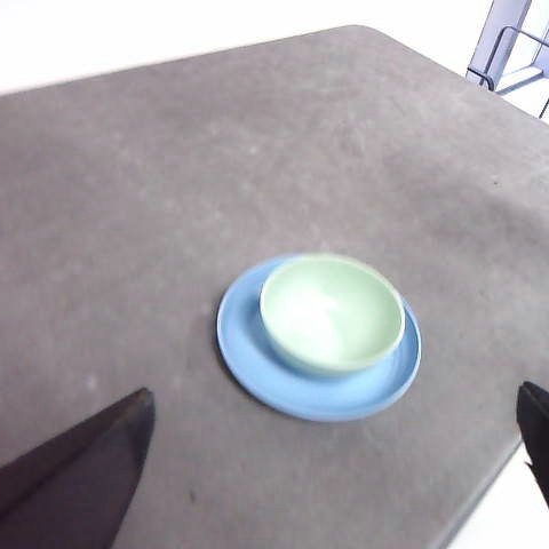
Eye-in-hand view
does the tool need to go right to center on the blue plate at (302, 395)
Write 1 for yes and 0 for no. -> 0
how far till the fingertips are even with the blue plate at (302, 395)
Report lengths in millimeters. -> 297 mm
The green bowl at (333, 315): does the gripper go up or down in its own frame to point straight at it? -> down
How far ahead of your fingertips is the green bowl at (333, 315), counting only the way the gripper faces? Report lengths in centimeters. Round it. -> 39 cm
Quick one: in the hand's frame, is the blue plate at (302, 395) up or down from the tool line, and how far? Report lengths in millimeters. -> 196 mm down
